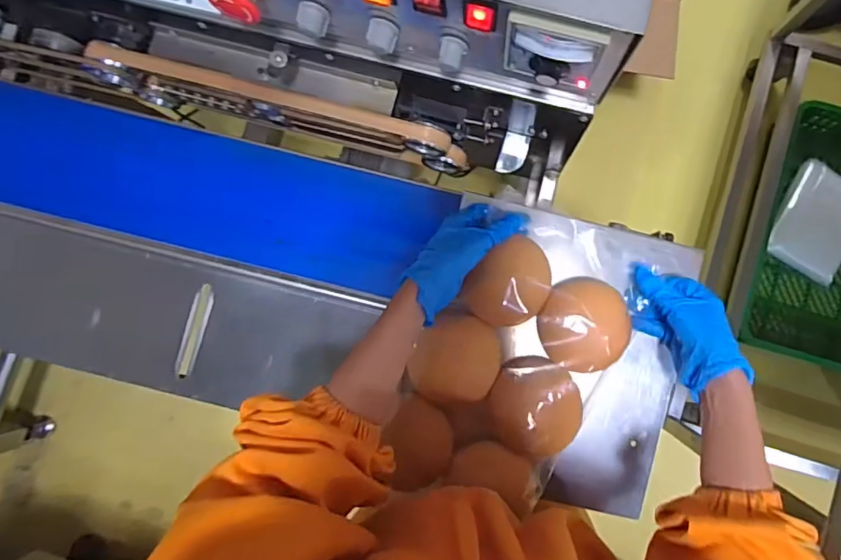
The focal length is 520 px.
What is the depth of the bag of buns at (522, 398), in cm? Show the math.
Edges: (536, 242), (393, 489)
True size ≈ 30.5 cm
Size in the image = √((536 - 393)² + (489 - 242)²) = 285 px
Distance from the camera = focal length × true size / size in the image = 520 × 30.5 / 285 = 55.6 cm
